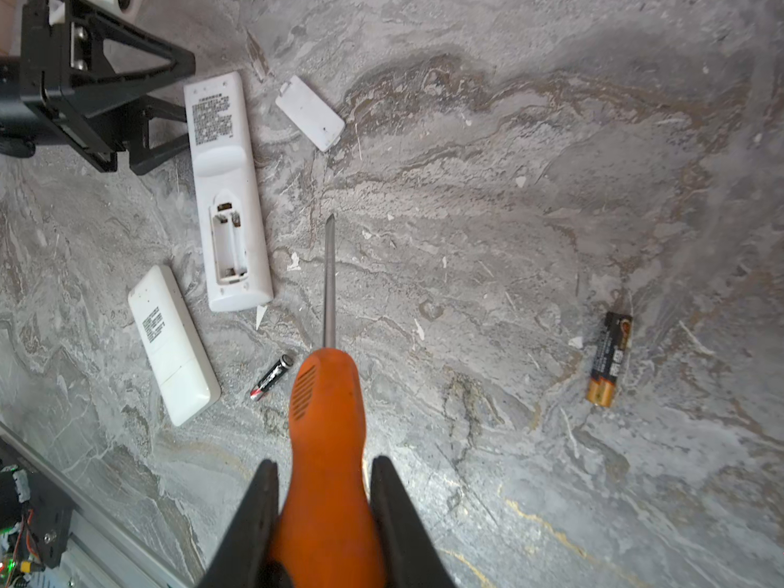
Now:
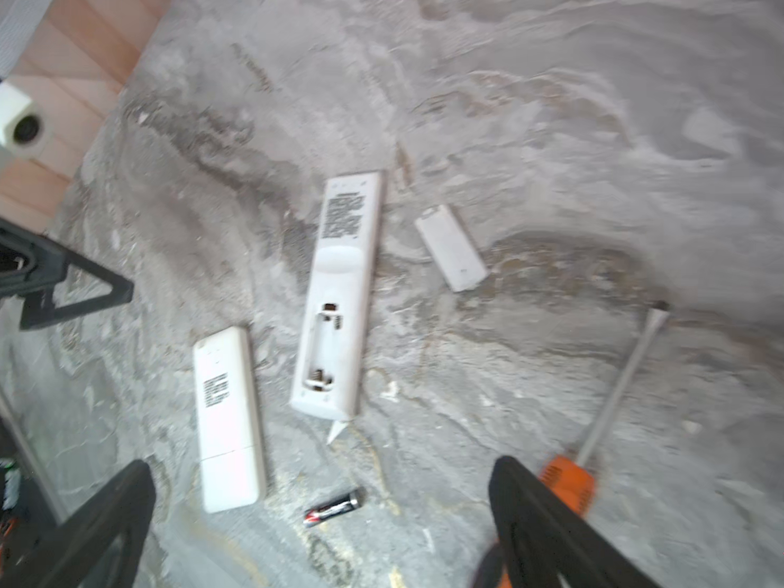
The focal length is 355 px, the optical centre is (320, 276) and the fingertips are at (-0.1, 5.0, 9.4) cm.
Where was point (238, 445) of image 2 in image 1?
[183, 361]
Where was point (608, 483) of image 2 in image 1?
[468, 256]
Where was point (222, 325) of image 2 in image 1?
[148, 269]
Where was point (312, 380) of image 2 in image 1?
[226, 277]
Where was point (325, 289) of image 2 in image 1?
[215, 192]
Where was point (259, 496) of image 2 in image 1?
[213, 395]
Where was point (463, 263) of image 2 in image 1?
[323, 122]
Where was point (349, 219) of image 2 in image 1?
[219, 121]
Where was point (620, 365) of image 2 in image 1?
[461, 155]
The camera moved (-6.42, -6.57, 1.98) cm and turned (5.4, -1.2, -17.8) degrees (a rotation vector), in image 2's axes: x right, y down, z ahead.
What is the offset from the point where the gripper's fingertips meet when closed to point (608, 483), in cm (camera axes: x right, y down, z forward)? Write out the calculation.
Same point in image 1: (468, 256)
Lens distortion: small, but non-square pixels can throw off triangulation
Depth by eye ≈ 18.8 cm
Right of the camera ≈ 15.4 cm
Down from the camera ≈ 10.3 cm
Offset = (right, down, depth) − fingertips = (15.4, 10.3, 18.8) − (-0.1, 5.0, 9.4) = (15.5, 5.3, 9.4) cm
Is that point where the fingertips would close? no
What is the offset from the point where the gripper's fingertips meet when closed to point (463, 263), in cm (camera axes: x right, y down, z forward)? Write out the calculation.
Same point in image 1: (323, 122)
Lens distortion: small, but non-square pixels can throw off triangulation
Depth by eye ≈ 24.7 cm
Right of the camera = (x − centre x) × depth / focal length = (463 − 320) × 24.7 / 355 = 9.9 cm
Down from the camera = (y − centre y) × depth / focal length = (263 − 276) × 24.7 / 355 = -0.9 cm
Offset = (right, down, depth) − fingertips = (9.9, -0.9, 24.7) − (-0.1, 5.0, 9.4) = (10.0, -5.9, 15.3) cm
Is that point where the fingertips would close? no
